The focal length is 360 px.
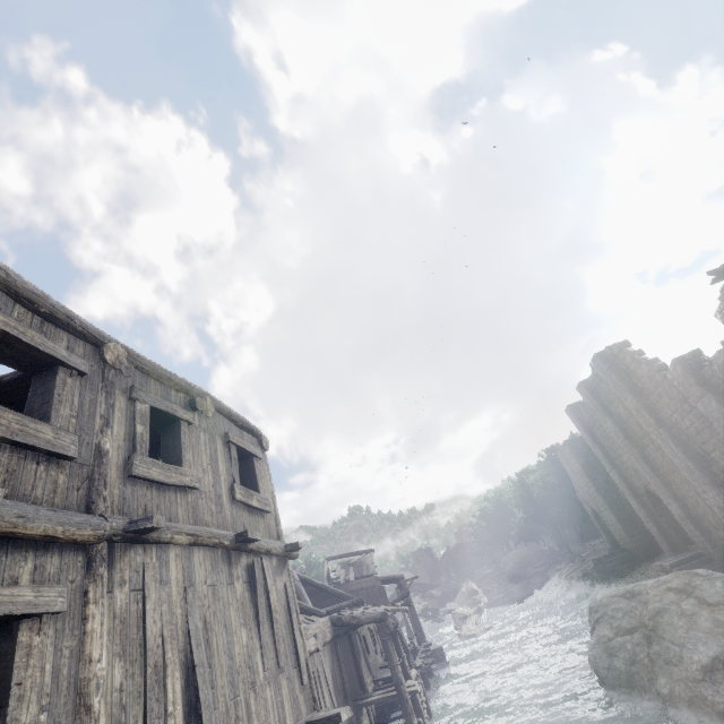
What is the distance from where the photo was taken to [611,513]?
32094 millimetres

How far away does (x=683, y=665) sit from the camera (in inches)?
434

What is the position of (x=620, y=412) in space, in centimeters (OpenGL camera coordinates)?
(1759, -343, -2464)

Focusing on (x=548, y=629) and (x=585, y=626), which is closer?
(x=585, y=626)

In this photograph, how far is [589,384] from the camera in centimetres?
2697

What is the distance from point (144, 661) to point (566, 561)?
55971 mm

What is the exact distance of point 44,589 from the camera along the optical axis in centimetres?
317

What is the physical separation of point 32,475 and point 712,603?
17559mm

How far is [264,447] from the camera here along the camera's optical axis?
8.91 m

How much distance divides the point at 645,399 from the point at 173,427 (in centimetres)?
2529

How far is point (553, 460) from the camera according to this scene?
43531mm

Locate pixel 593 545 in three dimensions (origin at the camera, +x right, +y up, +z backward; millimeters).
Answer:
(30535, -24264, -47781)

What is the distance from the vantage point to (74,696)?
3.09m

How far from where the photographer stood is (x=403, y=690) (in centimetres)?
1370

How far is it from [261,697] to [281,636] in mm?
1016

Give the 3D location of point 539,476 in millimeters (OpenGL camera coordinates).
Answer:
(22803, -14789, -46625)

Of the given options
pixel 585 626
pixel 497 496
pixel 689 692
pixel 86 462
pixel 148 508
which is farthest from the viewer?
pixel 497 496

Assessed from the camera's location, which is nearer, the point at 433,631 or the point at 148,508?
the point at 148,508

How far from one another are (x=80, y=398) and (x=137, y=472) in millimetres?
1175

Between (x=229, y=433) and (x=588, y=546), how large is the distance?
58.7m

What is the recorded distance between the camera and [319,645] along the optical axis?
42.7 ft

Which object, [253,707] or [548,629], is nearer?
[253,707]

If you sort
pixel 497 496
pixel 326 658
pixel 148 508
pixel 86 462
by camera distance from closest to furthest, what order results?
pixel 86 462, pixel 148 508, pixel 326 658, pixel 497 496
